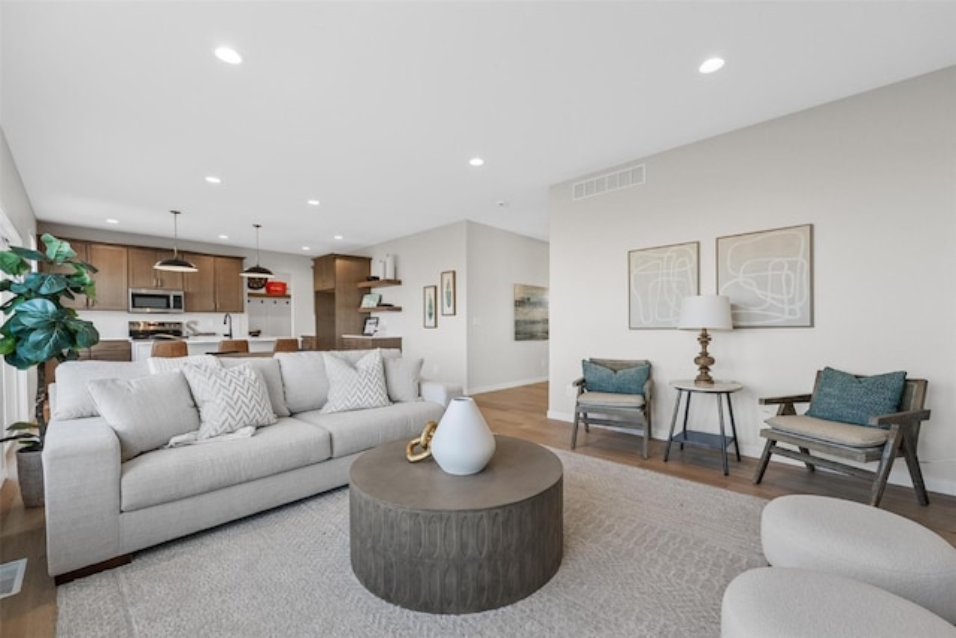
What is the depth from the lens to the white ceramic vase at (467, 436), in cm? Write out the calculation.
Edges: (463, 396), (463, 476)
Physical span across the line of sight ≈ 36.1 cm
Span in pixels = 476 - 396 = 80 px
Focal length ≈ 410 px
Depth = focal length * physical span / span in pixels = 410 * 36.1 / 80 = 185.0 cm
